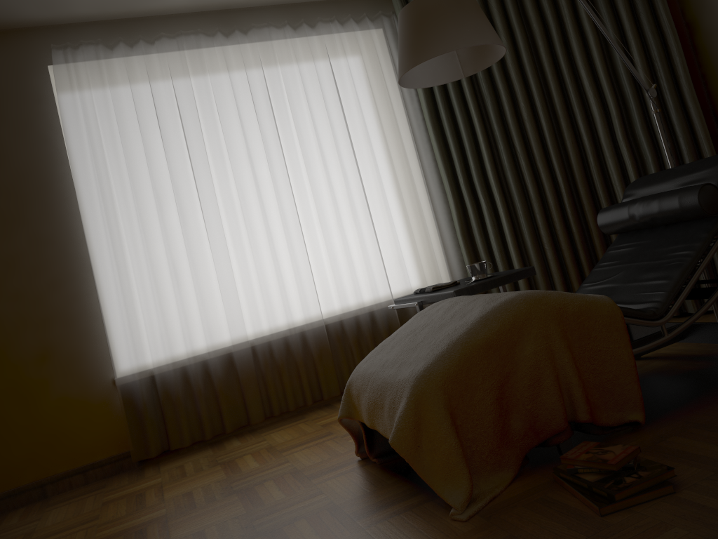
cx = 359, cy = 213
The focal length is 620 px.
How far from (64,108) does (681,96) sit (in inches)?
133

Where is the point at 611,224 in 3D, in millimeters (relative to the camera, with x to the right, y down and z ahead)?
(1126, 47, 2767)

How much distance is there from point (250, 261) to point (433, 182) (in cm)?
129

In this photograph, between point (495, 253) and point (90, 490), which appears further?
point (495, 253)

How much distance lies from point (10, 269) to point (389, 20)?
107 inches

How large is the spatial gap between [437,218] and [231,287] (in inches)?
53.9

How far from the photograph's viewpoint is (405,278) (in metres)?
3.83

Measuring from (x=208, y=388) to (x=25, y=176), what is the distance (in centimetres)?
150

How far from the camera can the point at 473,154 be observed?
152 inches

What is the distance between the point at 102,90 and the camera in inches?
135

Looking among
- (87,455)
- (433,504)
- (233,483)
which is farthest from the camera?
(87,455)

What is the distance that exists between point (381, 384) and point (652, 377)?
1192mm

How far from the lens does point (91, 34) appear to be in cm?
355

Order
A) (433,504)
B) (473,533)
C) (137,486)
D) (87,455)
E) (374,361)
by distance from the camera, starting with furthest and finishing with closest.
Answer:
(87,455) → (137,486) → (374,361) → (433,504) → (473,533)

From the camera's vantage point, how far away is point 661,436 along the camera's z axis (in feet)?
6.16

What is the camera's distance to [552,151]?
3692 millimetres

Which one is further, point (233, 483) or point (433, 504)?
point (233, 483)

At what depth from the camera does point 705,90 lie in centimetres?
353

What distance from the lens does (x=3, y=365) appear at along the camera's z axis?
10.3 ft

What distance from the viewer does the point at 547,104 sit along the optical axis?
12.4 feet

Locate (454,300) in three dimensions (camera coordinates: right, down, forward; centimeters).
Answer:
(36, 33, 235)

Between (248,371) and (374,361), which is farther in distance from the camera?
(248,371)

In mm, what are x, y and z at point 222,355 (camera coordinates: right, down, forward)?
(-754, 783, 3426)
